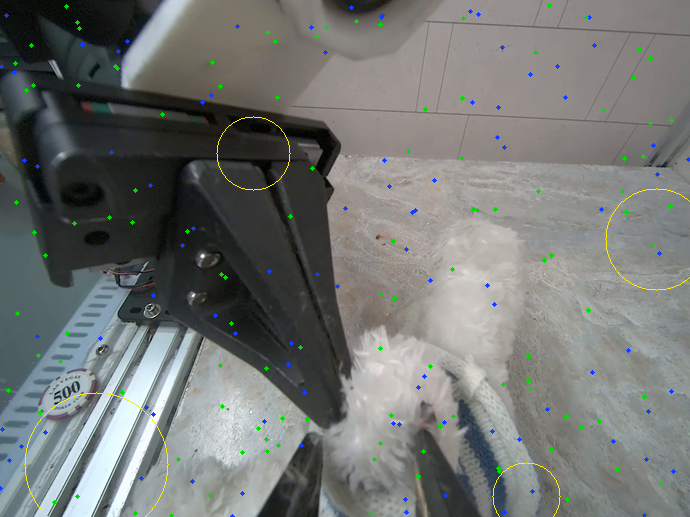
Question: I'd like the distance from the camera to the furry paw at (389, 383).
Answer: Approximately 0.088 metres

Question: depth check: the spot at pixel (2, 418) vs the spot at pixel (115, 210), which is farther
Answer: The spot at pixel (2, 418)

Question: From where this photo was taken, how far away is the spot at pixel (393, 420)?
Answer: Approximately 0.082 metres

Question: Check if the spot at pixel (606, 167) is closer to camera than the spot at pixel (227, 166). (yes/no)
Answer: No

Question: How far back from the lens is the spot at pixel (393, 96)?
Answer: Approximately 0.548 metres

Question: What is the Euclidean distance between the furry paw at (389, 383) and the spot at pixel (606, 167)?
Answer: Approximately 0.646 metres

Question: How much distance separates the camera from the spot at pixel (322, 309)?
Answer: Approximately 0.094 metres

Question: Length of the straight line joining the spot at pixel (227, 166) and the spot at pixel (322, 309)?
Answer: Approximately 0.047 metres

